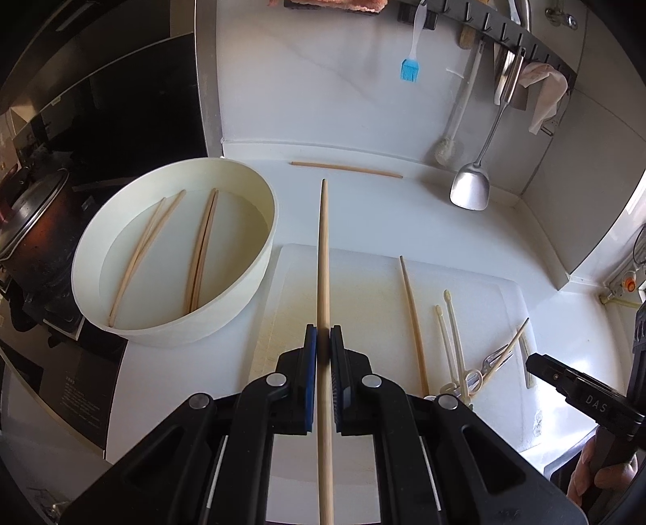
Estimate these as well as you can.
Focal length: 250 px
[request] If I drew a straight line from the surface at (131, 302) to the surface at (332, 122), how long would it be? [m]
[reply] 0.451 meters
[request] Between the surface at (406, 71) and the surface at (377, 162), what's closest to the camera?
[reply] the surface at (406, 71)
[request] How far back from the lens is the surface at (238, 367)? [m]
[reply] 0.230 meters
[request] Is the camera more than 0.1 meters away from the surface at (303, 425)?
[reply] no
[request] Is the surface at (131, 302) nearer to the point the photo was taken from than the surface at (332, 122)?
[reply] yes
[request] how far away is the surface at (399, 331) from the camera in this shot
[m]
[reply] 0.264 meters
